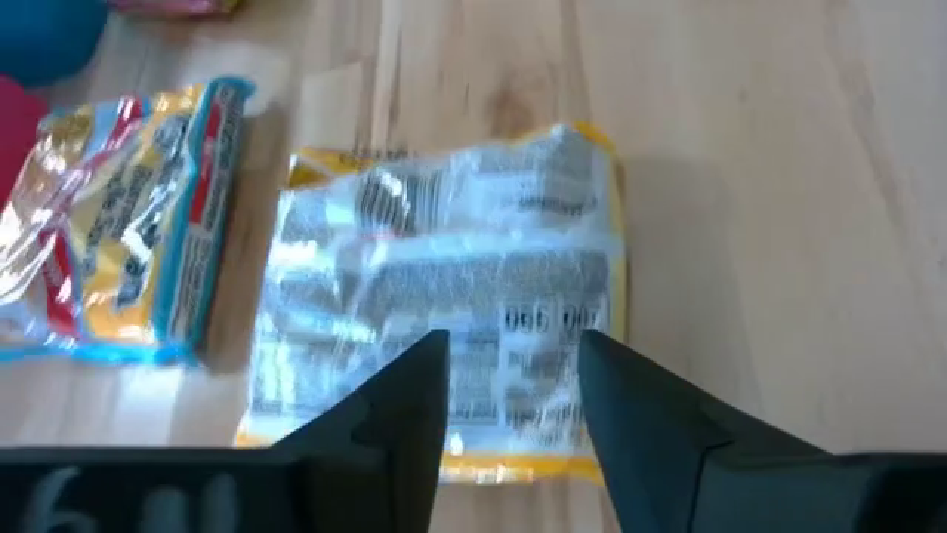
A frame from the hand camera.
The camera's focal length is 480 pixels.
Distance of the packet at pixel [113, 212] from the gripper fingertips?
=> Around 20.2 cm, I'd say.
